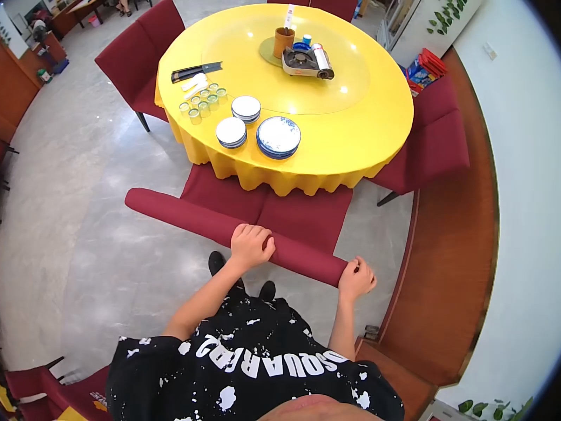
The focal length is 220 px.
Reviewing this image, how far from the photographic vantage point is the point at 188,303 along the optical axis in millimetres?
437

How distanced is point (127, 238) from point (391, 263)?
2123mm

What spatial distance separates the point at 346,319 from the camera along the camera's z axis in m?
0.503

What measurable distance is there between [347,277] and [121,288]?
5.304ft

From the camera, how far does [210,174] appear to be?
106.5cm

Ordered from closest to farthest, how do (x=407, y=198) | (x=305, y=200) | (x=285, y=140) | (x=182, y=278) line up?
(x=285, y=140), (x=305, y=200), (x=182, y=278), (x=407, y=198)

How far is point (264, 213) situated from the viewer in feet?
3.440

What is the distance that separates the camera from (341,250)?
159.5 cm

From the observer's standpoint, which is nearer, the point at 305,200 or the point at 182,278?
the point at 305,200

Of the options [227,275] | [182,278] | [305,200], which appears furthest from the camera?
[182,278]

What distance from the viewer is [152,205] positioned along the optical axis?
0.578 m

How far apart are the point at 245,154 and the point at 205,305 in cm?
57.5

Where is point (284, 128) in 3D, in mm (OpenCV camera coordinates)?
(18, -314, 791)

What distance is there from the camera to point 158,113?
120.1cm

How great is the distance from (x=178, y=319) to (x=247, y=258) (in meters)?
0.224

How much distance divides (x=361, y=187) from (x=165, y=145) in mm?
1650

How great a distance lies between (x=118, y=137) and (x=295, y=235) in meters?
1.870

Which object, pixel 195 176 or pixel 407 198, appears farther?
pixel 407 198

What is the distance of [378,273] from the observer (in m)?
1.565

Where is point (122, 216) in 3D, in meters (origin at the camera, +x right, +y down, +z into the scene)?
(-1.273, 0.054, 1.418)

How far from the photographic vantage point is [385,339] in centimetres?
135.5

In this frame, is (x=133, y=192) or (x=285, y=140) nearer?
(x=133, y=192)

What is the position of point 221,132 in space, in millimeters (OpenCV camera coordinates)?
(-212, -284, 732)
